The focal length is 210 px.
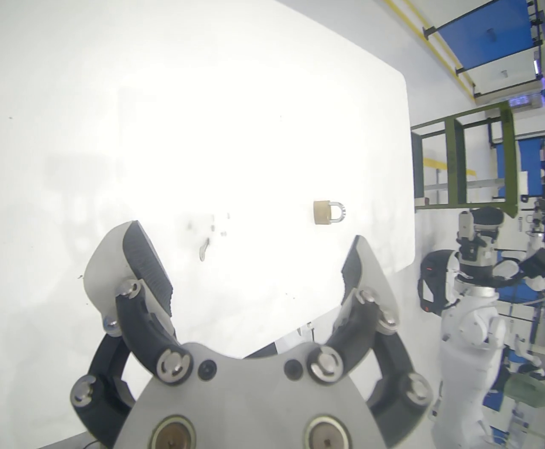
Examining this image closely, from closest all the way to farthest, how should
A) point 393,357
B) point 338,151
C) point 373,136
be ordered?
point 393,357
point 338,151
point 373,136

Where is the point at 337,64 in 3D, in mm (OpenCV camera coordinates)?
(166, -338, 407)

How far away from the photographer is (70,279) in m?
0.20

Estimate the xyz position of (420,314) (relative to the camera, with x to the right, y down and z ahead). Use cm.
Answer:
(193.3, 104.1, 232.0)

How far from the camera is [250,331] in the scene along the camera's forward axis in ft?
1.07

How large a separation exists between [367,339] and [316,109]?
0.41m

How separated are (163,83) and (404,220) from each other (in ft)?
2.25

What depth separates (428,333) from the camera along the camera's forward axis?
2510 millimetres

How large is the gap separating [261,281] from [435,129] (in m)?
2.77

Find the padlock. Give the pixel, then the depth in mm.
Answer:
[328,213], 367 mm

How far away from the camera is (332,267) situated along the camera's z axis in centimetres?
42.9

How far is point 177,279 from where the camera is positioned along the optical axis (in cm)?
25.9

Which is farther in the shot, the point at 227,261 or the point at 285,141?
the point at 285,141

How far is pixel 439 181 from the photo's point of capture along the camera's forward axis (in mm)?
2541

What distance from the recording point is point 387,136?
530mm

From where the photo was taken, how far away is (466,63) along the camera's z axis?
8.523 feet

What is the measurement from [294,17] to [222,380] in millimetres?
511

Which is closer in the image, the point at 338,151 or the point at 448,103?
the point at 338,151
